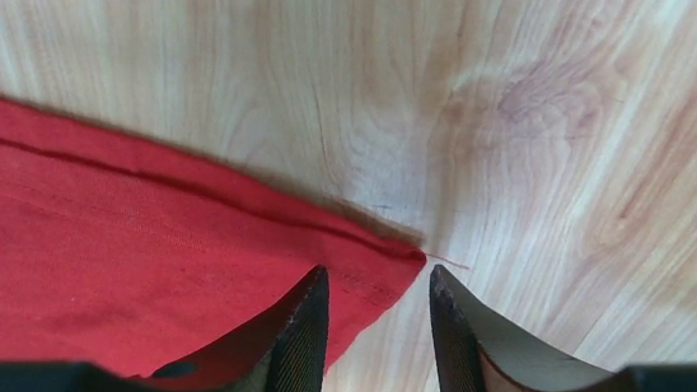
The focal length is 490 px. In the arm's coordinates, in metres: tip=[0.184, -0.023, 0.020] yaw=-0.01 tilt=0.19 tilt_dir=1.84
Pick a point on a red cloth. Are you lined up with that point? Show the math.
Red cloth: at (130, 250)
Going straight down, the gripper lands at: (381, 265)
Gap right in the picture ≈ -0.079 m
Gap up in the picture ≈ 0.004 m
Picture right, in the arm's axes = (cos(yaw), sin(yaw)) = (cos(-0.01), sin(-0.01)) = (1.000, -0.010)
Picture up, in the arm's axes = (-sin(yaw), cos(yaw)) = (0.010, 1.000)
Move = gap right · picture right + gap up · picture up = -0.079 · (1.000, -0.010) + 0.004 · (0.010, 1.000) = (-0.079, 0.005) m
New position = tip + move = (0.184, -0.023) + (-0.079, 0.005) = (0.105, -0.018) m
Length of the move = √((-0.079)² + 0.005²) = 0.079 m
Lined up (within 0.02 m)? 0.079 ≥ 0.02, so no
